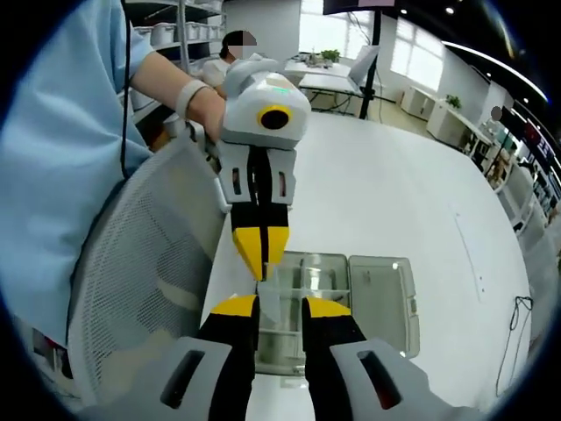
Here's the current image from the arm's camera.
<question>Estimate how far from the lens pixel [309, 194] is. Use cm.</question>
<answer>37</answer>
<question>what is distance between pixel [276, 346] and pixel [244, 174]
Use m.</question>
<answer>0.22</answer>
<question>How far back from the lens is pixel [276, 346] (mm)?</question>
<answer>201</answer>
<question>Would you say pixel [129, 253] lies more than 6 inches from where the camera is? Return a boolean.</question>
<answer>True</answer>
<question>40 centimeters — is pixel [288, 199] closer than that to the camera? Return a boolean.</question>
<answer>True</answer>
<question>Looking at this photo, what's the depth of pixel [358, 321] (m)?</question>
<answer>0.20</answer>
